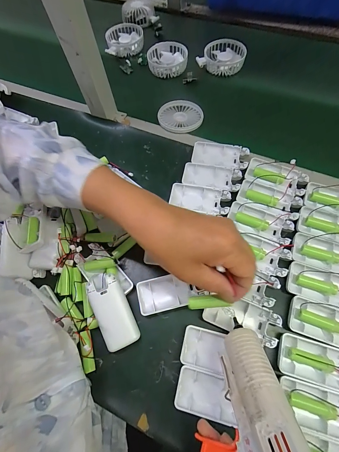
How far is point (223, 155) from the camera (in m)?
0.40
